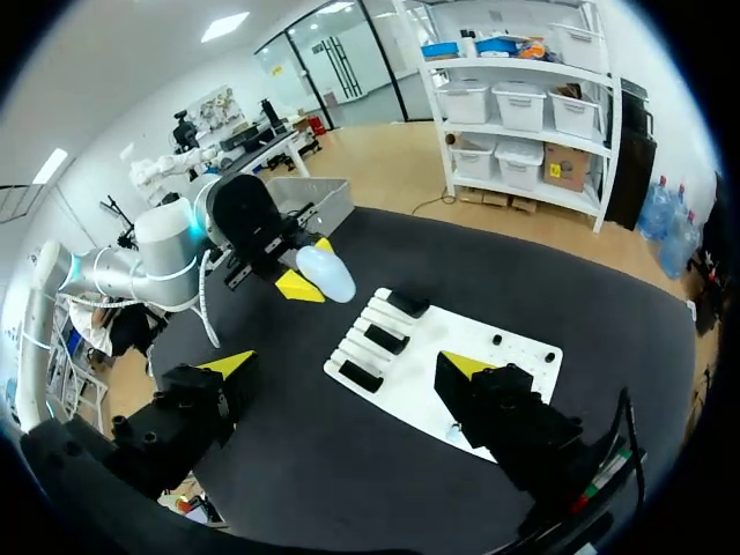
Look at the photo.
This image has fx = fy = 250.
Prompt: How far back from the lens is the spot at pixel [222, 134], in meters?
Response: 3.122 meters

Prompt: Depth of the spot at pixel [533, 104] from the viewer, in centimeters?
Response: 77.4 centimeters

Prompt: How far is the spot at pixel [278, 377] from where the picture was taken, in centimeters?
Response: 34.8 centimeters

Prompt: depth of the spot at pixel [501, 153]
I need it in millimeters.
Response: 1179 millimeters

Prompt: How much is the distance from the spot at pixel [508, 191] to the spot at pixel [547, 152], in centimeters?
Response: 40.7 centimeters

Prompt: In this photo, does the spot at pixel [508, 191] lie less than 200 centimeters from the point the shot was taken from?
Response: yes

